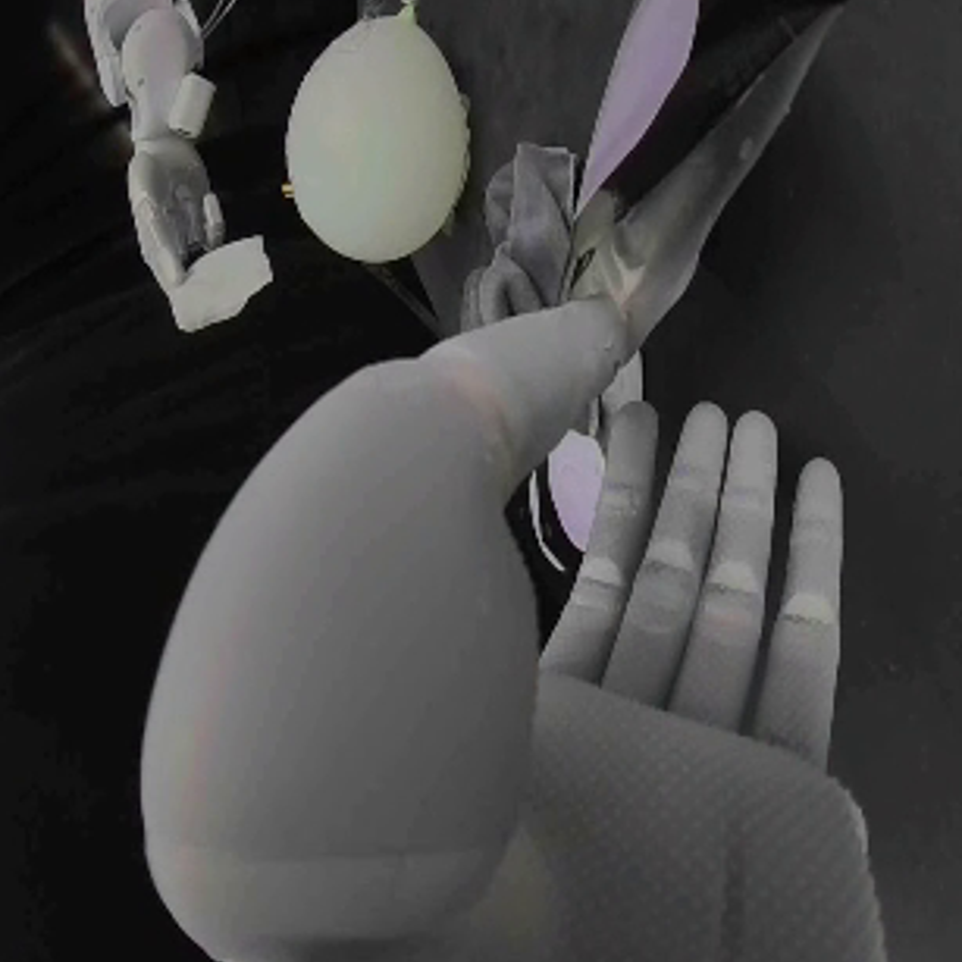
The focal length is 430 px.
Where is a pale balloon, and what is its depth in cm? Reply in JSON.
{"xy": [380, 148], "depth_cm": 29.0}
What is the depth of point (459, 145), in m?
0.328
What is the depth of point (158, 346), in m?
0.830
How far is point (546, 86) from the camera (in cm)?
22.1
